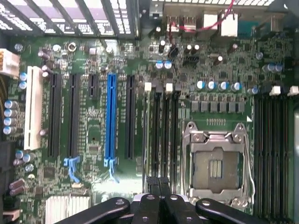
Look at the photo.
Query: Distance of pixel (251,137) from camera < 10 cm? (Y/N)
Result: N.
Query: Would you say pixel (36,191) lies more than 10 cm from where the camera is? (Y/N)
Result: Y.
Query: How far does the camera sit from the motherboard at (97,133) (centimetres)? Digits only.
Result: 20.2
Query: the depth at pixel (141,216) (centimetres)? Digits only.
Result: 8.0
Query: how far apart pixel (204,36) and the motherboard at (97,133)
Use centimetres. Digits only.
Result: 15.7
